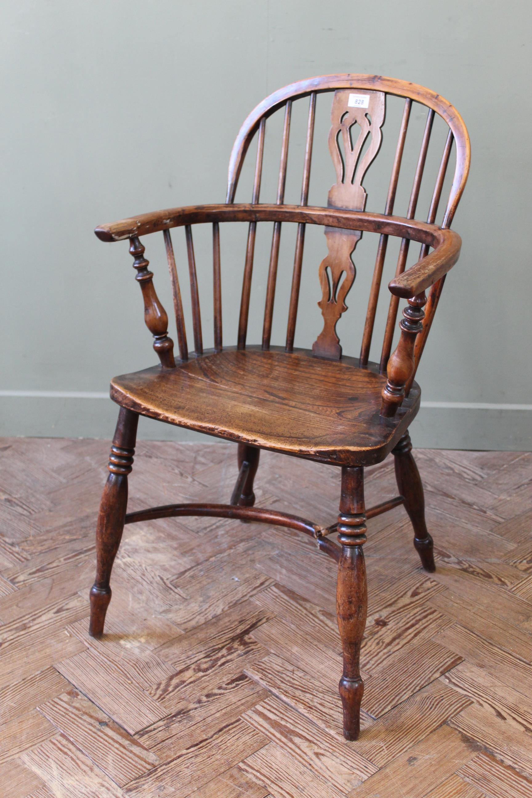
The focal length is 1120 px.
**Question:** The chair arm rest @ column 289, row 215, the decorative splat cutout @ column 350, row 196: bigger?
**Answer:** The chair arm rest

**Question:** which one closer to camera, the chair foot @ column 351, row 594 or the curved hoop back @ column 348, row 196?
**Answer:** The chair foot

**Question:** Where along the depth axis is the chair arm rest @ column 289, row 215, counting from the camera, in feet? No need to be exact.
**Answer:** 6 feet

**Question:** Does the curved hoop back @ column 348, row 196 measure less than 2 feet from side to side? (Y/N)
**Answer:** Y

